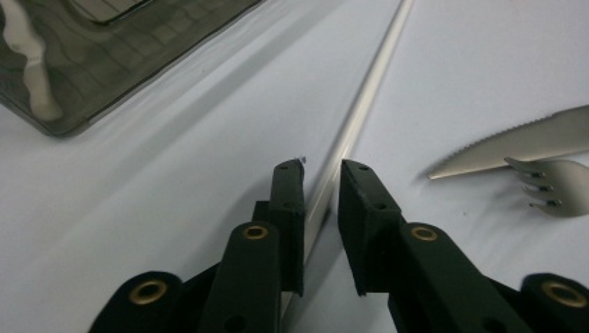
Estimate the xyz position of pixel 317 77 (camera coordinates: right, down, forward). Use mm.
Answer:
(11, -42, 142)

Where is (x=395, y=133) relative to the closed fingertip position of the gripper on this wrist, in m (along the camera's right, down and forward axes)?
(0.034, -0.022, 0.017)

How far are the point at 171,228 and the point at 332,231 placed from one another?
5.9 cm

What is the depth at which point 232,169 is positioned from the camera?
120 mm

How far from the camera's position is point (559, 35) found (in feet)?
0.523

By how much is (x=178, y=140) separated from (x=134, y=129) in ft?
0.066

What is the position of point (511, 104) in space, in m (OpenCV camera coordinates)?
(0.101, -0.029, 0.139)

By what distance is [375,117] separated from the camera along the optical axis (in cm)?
13.3

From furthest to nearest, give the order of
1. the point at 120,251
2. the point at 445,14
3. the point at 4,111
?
the point at 445,14 > the point at 4,111 > the point at 120,251

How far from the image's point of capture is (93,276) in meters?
0.102

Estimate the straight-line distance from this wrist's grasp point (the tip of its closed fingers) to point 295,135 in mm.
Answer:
27

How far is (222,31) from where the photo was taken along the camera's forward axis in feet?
0.489

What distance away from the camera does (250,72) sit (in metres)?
0.141

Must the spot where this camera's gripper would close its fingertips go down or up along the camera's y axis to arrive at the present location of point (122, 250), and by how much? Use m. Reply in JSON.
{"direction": "down", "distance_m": 0.022}

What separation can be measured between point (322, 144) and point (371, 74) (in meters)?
0.046

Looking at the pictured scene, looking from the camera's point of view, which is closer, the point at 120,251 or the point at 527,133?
the point at 120,251

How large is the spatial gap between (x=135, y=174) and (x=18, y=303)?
5.4 centimetres

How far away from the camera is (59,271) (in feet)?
0.337

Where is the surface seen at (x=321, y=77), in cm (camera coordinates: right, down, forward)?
(1.3, -4.2, 14.2)

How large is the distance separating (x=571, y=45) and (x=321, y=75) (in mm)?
134

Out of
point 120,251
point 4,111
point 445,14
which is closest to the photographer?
point 120,251

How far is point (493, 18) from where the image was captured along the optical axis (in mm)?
163

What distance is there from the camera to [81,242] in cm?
10.7

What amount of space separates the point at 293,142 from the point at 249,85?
0.036m

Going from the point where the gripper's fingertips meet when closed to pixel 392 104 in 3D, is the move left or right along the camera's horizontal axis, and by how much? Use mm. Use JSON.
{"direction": "right", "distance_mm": 35}

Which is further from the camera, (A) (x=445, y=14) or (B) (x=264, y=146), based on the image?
(A) (x=445, y=14)

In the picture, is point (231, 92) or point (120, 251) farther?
point (231, 92)
